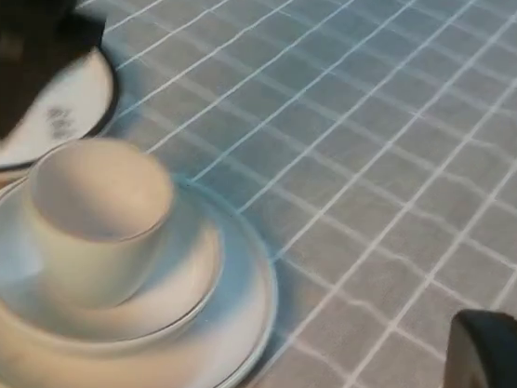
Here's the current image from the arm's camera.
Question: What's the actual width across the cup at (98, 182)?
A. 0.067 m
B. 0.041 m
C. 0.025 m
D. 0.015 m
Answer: A

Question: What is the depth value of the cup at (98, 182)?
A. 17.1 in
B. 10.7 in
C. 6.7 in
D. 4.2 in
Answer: A

